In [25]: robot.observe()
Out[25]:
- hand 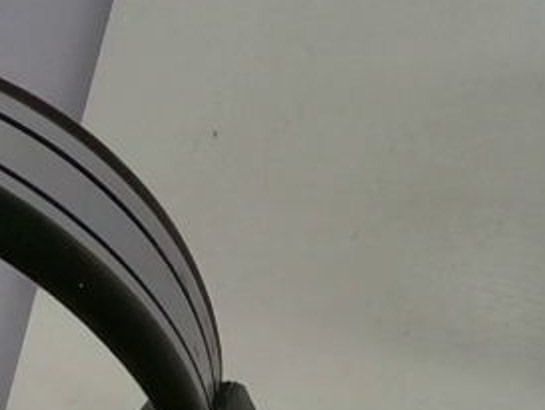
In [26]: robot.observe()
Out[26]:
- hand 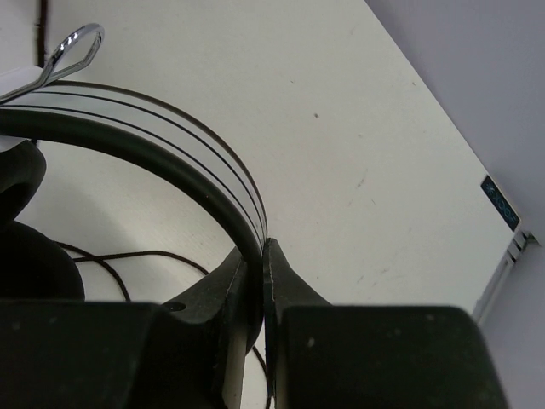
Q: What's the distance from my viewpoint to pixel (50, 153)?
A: around 32.8cm
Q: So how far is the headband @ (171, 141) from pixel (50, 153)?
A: around 29.7cm
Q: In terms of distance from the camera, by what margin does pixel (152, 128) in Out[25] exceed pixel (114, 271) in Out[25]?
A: around 71.9cm
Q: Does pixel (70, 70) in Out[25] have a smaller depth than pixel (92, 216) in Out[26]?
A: no
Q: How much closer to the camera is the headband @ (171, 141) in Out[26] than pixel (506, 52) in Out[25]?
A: 41.2cm
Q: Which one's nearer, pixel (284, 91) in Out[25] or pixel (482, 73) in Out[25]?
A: pixel (482, 73) in Out[25]
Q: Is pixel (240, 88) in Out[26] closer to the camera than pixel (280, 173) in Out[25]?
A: yes
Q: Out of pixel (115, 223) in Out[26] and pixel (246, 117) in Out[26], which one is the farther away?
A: pixel (246, 117) in Out[26]
